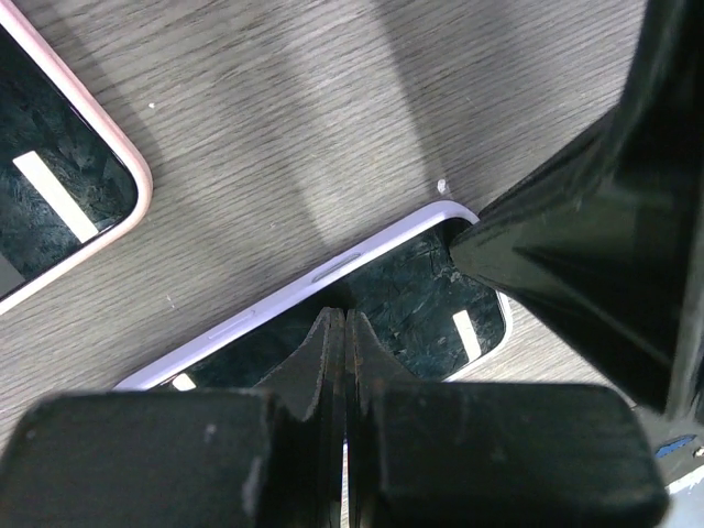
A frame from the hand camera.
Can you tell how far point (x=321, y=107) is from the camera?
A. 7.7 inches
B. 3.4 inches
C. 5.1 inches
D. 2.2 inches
C
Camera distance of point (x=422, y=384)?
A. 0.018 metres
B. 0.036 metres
B
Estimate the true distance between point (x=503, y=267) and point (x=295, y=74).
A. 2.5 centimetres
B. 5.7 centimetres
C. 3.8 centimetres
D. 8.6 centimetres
D
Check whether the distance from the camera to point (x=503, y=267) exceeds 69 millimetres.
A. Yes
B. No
A
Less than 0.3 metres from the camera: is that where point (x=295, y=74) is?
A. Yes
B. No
A
